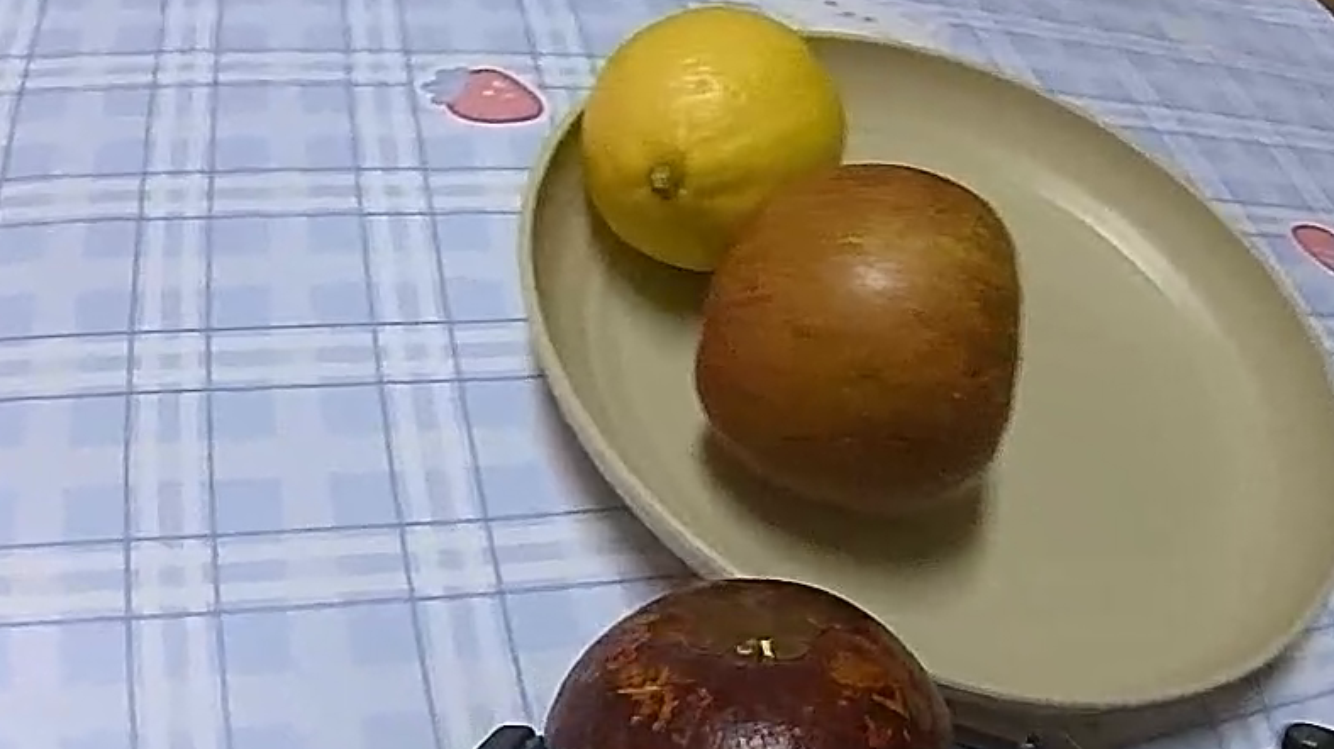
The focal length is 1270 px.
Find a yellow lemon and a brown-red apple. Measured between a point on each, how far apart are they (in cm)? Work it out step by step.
Yellow lemon: at (711, 134), depth ≈ 23.5 cm
Brown-red apple: at (858, 355), depth ≈ 20.2 cm
Gap across the image ≈ 5.2 cm
Depth gap = 23.5 - 20.2 = 3.3 cm
Distance = √(gap across the image² + depth gap²) = √(5.2² + 3.3²) = 6.2 cm
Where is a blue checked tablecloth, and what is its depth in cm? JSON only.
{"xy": [41, 329], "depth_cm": 21.7}
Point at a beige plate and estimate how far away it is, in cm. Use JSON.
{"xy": [1160, 397], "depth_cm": 29.3}
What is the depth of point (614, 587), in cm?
22.4
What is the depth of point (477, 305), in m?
0.256
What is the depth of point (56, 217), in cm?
23.5
